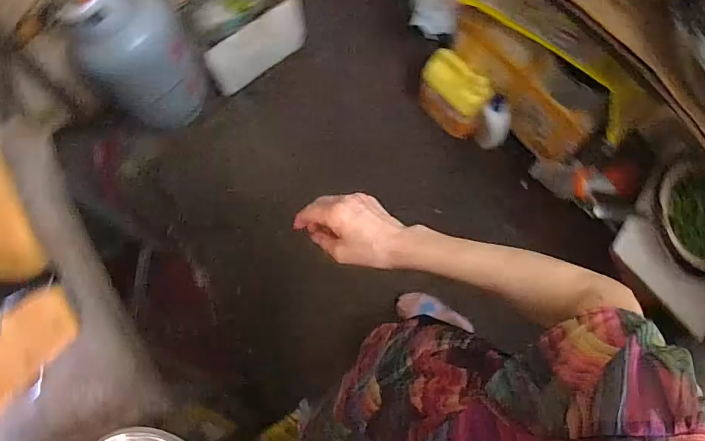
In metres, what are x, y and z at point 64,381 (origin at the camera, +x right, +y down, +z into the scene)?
(-0.414, 0.232, 0.554)

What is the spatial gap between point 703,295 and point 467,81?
943 mm

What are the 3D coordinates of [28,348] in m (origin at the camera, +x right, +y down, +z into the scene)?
(-0.474, 0.189, 0.548)

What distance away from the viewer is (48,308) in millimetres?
563

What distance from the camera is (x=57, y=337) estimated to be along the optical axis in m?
0.558

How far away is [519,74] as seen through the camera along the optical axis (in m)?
1.218

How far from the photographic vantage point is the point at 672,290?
1089mm

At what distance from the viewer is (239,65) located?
141.8cm

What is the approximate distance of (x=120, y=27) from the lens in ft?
3.381

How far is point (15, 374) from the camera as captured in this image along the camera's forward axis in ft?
1.784

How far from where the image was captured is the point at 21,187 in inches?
24.90

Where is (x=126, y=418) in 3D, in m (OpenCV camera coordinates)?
(-0.317, 0.281, 0.563)

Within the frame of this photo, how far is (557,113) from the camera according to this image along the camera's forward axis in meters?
1.182

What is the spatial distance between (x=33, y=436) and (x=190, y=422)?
0.592 metres
